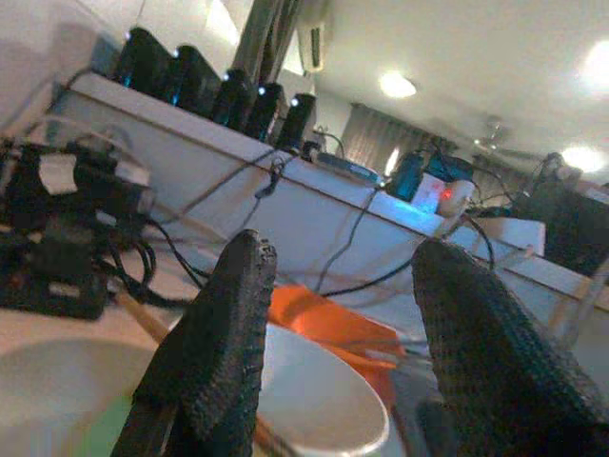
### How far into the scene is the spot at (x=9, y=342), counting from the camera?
29.9 centimetres

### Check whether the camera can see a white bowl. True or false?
true

